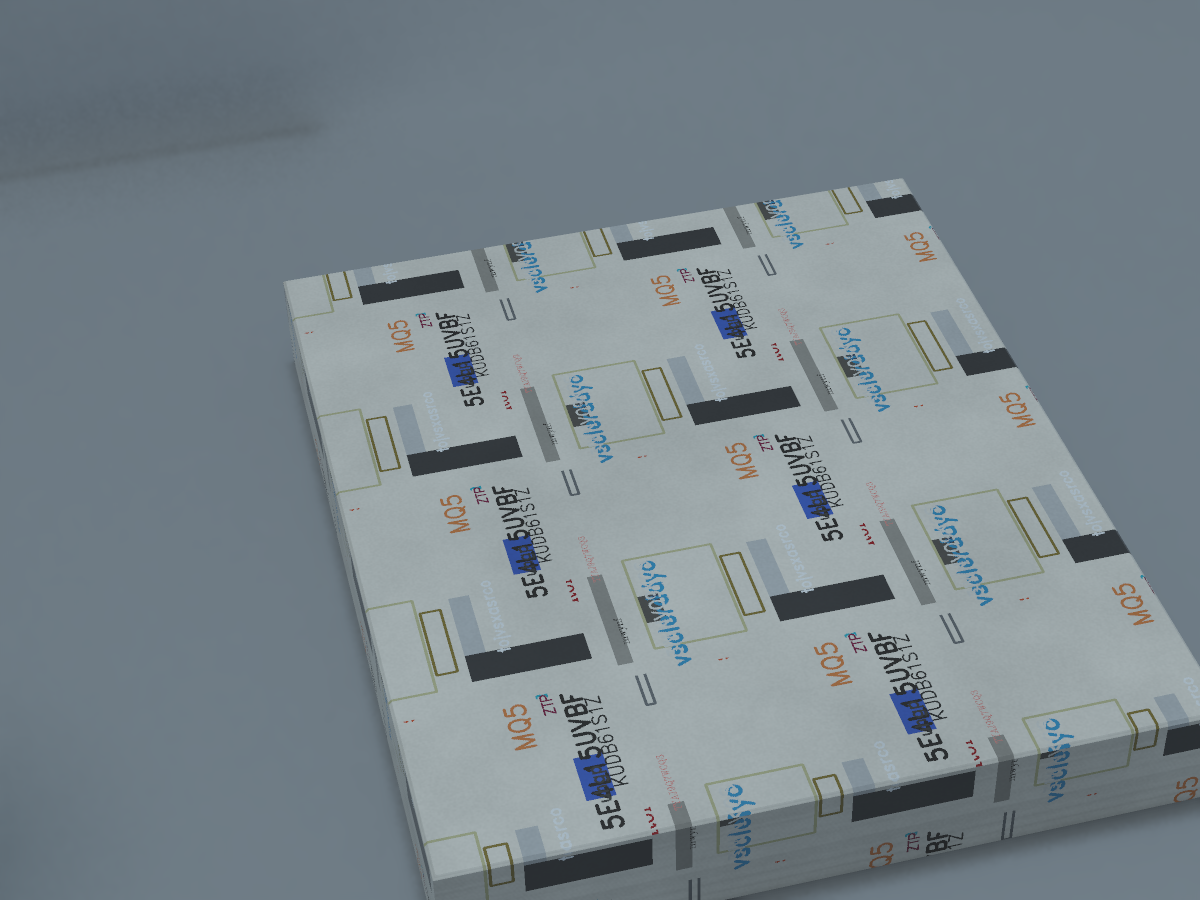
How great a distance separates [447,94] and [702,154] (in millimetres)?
92

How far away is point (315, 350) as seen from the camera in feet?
2.17

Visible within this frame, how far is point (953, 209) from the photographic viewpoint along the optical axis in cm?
75.4

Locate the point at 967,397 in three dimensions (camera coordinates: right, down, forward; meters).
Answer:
(0.097, -0.014, 0.640)

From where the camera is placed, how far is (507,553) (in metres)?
0.60

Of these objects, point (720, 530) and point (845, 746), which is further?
point (720, 530)

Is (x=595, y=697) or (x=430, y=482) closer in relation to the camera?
(x=595, y=697)

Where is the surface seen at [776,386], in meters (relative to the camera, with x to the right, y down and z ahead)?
(0.047, -0.017, 0.645)

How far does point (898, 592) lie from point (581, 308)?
13.8 cm

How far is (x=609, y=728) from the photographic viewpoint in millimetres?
554

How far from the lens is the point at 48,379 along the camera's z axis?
2.304ft

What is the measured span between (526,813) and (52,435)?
8.61 inches

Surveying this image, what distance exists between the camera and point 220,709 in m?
0.60

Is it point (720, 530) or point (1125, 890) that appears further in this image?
point (720, 530)

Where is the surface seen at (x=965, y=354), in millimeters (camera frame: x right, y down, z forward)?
(98, -26, 653)

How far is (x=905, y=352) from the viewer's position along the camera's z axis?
655 mm

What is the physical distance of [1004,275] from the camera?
2.388ft

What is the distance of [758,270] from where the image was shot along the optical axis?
0.68 m

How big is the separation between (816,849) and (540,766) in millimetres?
65

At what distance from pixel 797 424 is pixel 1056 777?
0.12 meters

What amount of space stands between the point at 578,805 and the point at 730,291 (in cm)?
19.1
